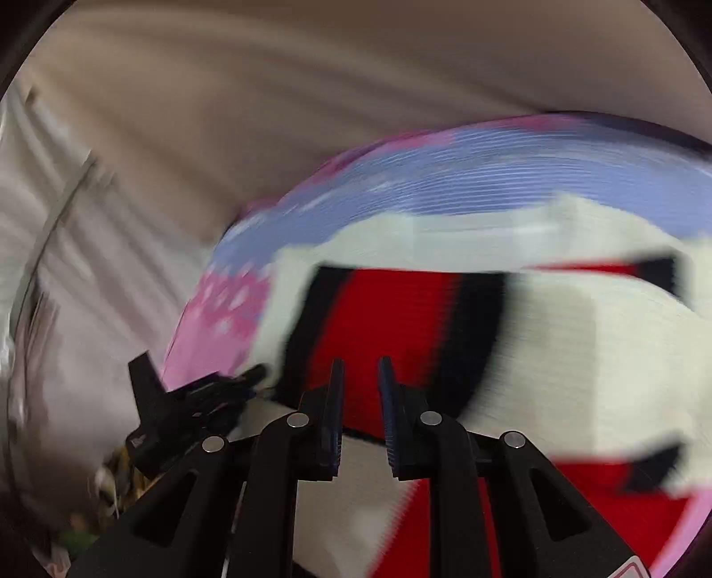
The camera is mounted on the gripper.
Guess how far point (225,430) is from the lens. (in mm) about 236 mm
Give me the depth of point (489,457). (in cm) about 6.4 cm
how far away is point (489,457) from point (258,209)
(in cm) about 57.3 cm
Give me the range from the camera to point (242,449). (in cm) about 6.9 cm
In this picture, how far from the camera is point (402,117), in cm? about 33.1 cm
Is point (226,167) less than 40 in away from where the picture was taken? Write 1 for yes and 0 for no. 1
